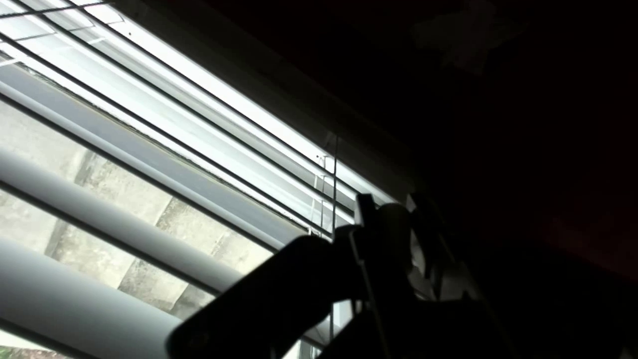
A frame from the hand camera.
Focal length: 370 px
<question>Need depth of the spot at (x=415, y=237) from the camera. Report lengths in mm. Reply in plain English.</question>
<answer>Maybe 151 mm.</answer>
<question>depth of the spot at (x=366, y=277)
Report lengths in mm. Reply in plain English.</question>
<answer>About 97 mm from the camera.</answer>
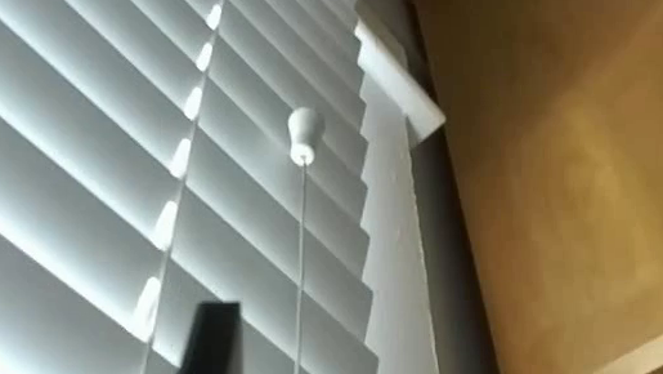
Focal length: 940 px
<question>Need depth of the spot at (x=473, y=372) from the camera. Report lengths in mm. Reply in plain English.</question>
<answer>Maybe 690 mm.</answer>
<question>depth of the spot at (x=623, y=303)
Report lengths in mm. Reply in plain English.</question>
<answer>About 665 mm from the camera.</answer>
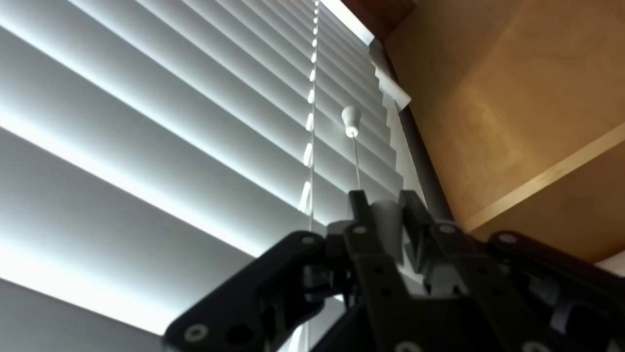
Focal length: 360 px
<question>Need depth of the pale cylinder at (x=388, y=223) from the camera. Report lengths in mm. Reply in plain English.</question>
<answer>Maybe 159 mm.</answer>
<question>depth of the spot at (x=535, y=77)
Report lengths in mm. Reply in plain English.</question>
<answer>About 598 mm from the camera.</answer>
